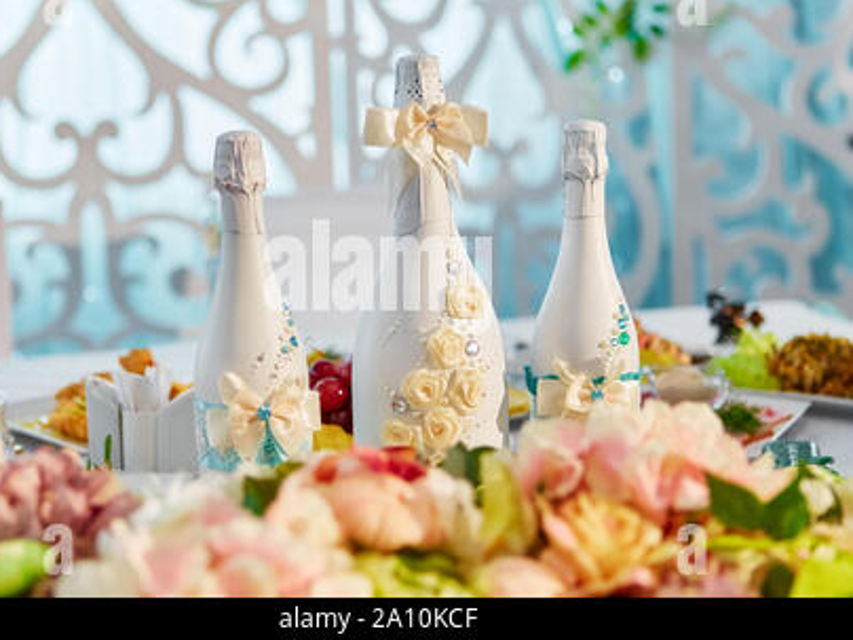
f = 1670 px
- Is the decorated bottle with lace at pixel x=429, y=288 or is the green leaf at pixel x=503, y=510 the farther one from the camera?
= decorated bottle with lace
- Can you tell me whether the point at x=672, y=453 or the bottle foil cap at pixel x=585, y=151 is closer to the camera?
= point at x=672, y=453
- Need depth of the point at x=550, y=503 from the camera. Give it in millimeters.
= 904
- What's the camera depth reading for the teal ribbon at pixel x=594, y=381 (millimeters)?
= 1324
- Could you estimate how far the ivory satin bow at pixel x=429, y=136 is from the camera (millimeters)?
= 1300
- So how far away from us is the point at x=712, y=512 in this picture (millimeters)?
= 901
- How far away does the point at x=281, y=531 sit from the point where this was shot (millimeters)?
= 856
